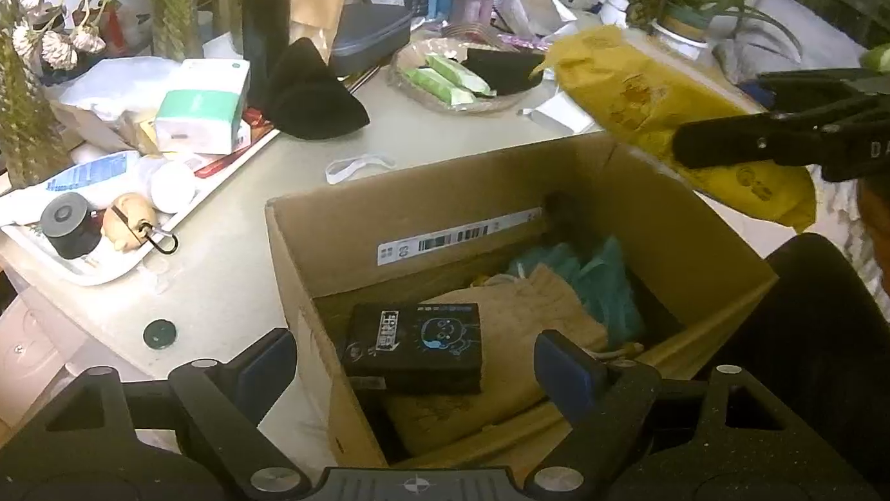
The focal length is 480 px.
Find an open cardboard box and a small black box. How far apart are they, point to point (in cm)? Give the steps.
Open cardboard box: at (485, 198), depth ~ 31.4 cm
Small black box: at (414, 340), depth ~ 25.2 cm
Offset in the image plane ~ 9.2 cm
Depth offset = 31.4 - 25.2 = 6.2 cm
Total distance = sqrt(offset in the image plane**2 + depth offset**2) = sqrt(9.2**2 + 6.2**2) = 11.1 cm
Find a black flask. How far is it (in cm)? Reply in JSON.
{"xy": [266, 11], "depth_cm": 53.7}
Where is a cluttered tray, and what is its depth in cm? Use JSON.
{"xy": [98, 272], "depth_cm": 39.6}
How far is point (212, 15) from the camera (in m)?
0.947
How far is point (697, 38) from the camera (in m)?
1.548
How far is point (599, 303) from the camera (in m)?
0.294
